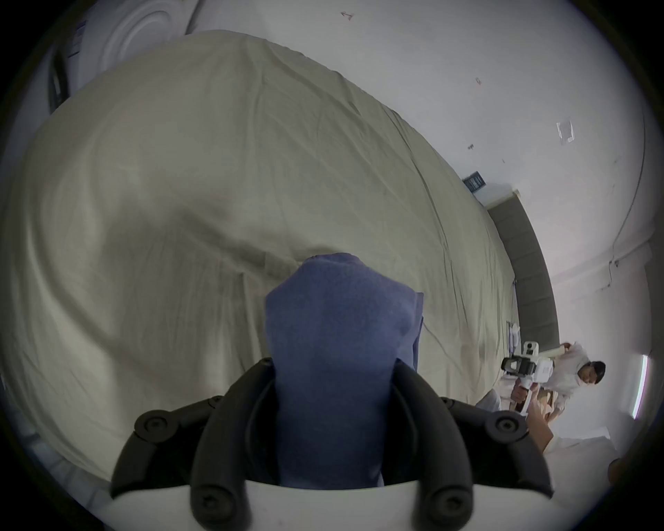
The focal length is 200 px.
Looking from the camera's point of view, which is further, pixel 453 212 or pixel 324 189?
pixel 453 212

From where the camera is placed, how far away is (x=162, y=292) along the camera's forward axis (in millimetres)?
107

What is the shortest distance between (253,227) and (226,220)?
0.086 feet

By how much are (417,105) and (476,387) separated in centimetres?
115.6

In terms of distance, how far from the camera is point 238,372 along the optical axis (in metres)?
0.122

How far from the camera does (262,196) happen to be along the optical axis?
18.1cm

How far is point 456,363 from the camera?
1.015 feet

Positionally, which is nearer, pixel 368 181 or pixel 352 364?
pixel 352 364

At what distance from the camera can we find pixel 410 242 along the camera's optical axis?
1.018 feet

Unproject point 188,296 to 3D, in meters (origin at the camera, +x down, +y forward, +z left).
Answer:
(0.022, 0.119, 0.106)

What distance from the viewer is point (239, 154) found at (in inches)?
7.00

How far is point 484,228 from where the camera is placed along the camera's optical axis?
844 mm

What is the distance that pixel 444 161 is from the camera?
2.837 ft

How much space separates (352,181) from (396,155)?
9.28 inches

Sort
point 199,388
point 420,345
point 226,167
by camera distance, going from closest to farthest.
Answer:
point 199,388 < point 226,167 < point 420,345

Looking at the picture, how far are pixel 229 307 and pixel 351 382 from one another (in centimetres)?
10.7

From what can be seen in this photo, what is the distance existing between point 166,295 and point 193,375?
61mm

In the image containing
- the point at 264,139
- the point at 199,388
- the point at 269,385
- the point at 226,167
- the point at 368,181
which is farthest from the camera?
the point at 368,181

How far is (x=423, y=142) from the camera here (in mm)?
689

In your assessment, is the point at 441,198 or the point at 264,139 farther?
the point at 441,198

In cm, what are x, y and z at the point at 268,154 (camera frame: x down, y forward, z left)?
(-13.1, 20.0, 7.4)

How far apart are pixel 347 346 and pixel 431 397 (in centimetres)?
4.3

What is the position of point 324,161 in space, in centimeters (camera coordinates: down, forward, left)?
(-14.6, 24.9, 1.1)
